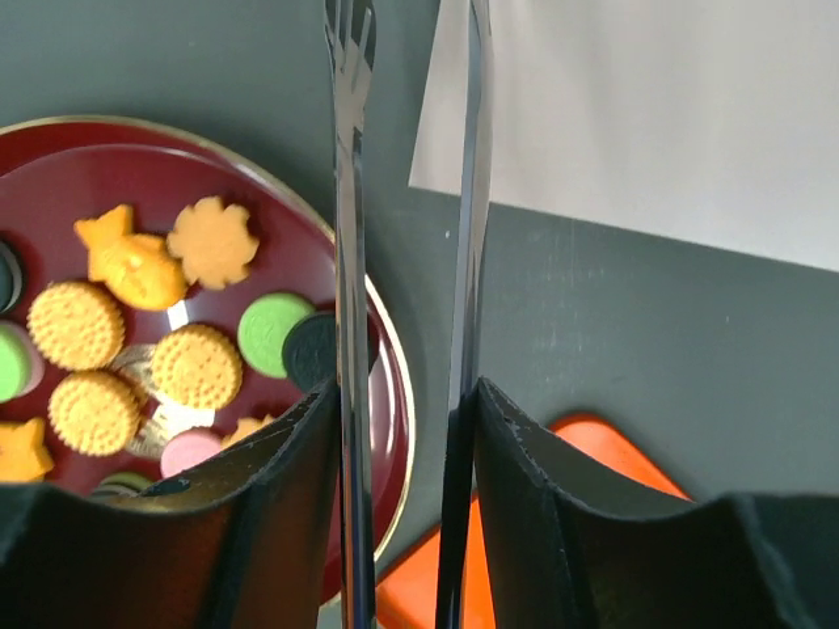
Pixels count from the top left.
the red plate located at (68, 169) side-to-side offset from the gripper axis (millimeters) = 172 to the left
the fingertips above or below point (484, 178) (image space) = below
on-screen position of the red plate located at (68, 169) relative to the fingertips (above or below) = above
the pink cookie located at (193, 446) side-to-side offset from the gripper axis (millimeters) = 123 to the left
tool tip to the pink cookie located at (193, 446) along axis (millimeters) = 50
